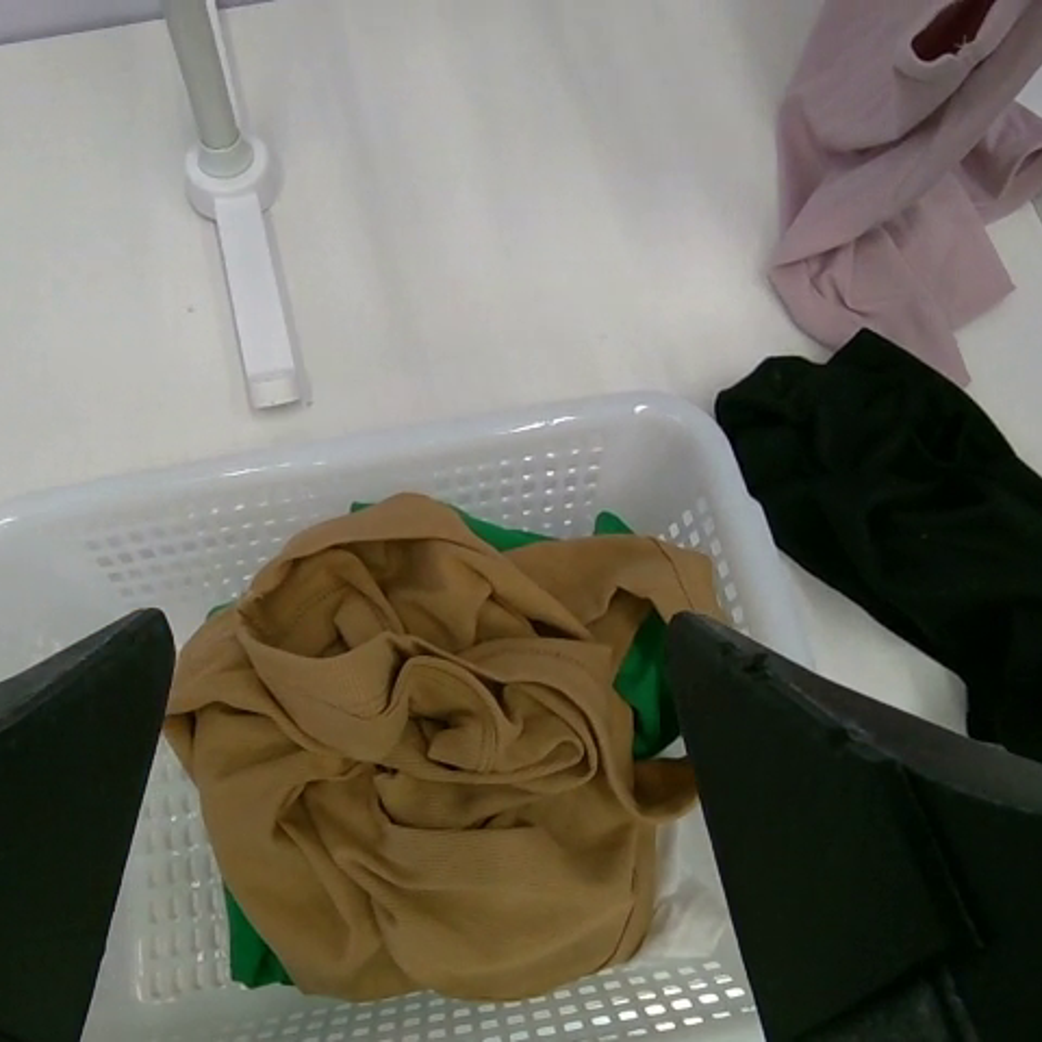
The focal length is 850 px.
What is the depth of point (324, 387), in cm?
51.4
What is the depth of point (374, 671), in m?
0.303
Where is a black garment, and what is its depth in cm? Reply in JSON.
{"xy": [891, 487], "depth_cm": 41.8}
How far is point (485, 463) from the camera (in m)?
0.396
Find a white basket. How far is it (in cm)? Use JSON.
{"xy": [176, 541], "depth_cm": 40.4}
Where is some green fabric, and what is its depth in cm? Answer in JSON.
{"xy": [639, 682], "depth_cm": 36.2}
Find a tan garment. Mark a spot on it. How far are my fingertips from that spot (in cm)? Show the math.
Where the fingertips would meet: at (426, 638), depth ≈ 14.9 cm
Tan garment: at (398, 728), depth ≈ 30.5 cm
Forward = object depth - fingertip depth = 30.5 - 14.9 = 15.6 cm
Right of the fingertips ≈ -1.2 cm
Down from the fingertips ≈ 5.2 cm
Total distance = √(forward² + right² + down²) = √(15.6² + (-1.2)² + 5.2²) = 16.5 cm
